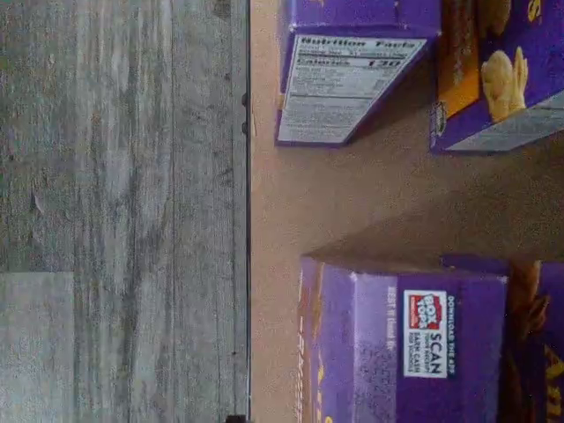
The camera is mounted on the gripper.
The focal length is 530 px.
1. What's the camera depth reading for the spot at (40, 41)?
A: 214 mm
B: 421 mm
B
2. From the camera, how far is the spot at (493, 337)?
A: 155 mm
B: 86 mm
A
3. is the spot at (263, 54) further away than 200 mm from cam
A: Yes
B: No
A
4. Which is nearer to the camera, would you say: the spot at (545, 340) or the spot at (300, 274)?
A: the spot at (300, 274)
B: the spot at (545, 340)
B
